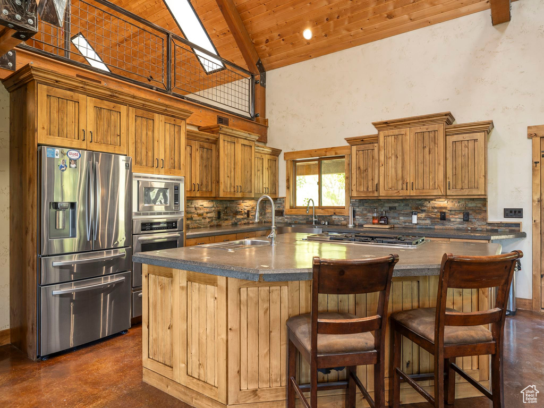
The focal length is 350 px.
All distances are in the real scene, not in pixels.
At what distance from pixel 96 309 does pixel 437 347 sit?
300cm

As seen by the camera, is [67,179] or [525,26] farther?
[525,26]

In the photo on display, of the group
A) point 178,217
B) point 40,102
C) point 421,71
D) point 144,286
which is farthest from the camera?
point 421,71

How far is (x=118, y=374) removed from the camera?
2701 millimetres

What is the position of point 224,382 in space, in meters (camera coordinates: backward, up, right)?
(-2.05, -1.06, -0.28)

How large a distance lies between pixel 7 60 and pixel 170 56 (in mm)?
2091

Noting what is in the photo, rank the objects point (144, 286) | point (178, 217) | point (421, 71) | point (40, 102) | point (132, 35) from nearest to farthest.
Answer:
point (144, 286) < point (40, 102) < point (178, 217) < point (421, 71) < point (132, 35)

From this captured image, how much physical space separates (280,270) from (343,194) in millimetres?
4280

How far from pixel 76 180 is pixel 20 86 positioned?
3.23ft

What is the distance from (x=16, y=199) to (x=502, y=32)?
6.02 m

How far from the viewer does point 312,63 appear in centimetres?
621

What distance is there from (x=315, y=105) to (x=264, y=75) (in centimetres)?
137

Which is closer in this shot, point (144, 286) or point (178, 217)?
point (144, 286)

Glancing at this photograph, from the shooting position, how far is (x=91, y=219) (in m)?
3.31

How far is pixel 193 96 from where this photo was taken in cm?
697

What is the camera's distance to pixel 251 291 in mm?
2072

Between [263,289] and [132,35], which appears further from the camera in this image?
[132,35]

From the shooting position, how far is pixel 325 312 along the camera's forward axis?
6.82ft

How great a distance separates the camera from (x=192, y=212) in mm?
5426

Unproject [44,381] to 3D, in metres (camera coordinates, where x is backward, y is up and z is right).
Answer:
(-2.61, -1.34, -1.72)

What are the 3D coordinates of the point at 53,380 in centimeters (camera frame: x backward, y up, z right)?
(-263, -134, -166)

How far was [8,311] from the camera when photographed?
11.0 ft

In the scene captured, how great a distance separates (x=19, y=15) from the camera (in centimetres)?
149
